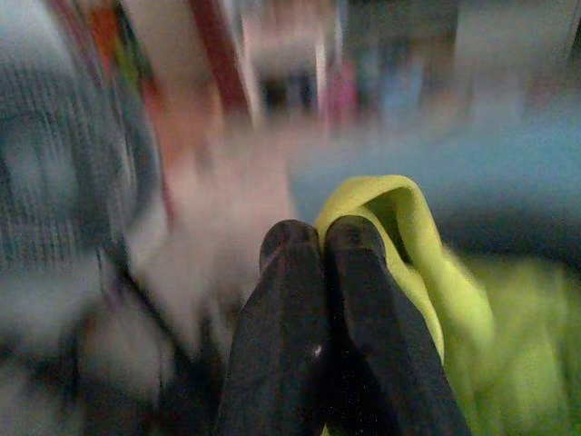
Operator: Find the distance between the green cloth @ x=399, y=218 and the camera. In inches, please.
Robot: 4.1 inches.
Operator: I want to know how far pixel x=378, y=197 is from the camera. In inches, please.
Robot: 4.1 inches.
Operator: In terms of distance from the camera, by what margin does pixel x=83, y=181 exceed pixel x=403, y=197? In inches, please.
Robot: 15.3 inches.
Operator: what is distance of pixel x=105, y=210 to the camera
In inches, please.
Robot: 20.2 inches.
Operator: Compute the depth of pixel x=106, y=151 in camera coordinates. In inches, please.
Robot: 19.4 inches.
